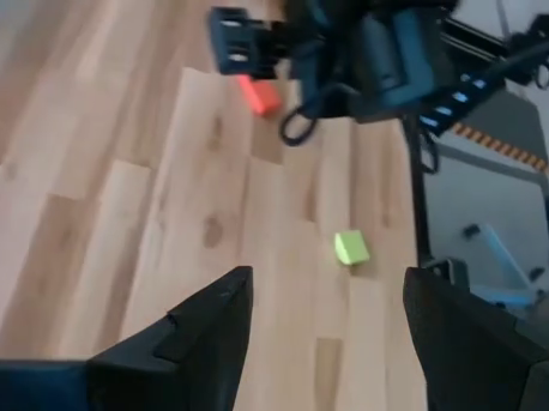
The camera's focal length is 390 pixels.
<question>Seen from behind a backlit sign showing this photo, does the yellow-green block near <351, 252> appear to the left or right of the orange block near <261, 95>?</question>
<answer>left</answer>
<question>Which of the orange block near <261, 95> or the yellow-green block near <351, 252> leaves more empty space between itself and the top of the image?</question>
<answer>the yellow-green block</answer>
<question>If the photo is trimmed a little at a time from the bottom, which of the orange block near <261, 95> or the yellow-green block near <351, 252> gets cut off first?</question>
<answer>the yellow-green block</answer>
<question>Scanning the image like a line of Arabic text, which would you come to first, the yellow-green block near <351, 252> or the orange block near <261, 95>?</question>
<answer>the yellow-green block</answer>
